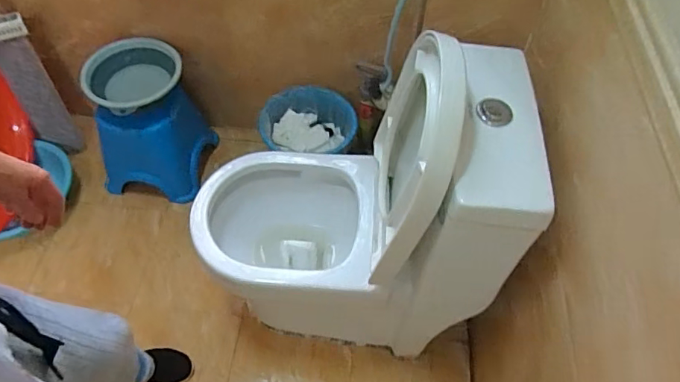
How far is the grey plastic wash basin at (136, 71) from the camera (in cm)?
134.1
